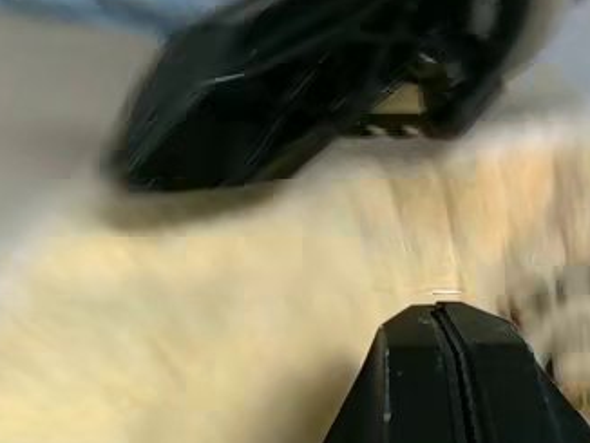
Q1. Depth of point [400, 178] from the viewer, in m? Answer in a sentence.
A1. The depth is 0.168 m.

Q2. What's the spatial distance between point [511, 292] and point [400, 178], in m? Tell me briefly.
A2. Estimated: 0.039 m.

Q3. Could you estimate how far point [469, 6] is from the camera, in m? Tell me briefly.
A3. 0.165 m.

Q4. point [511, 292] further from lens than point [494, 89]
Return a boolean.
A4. false

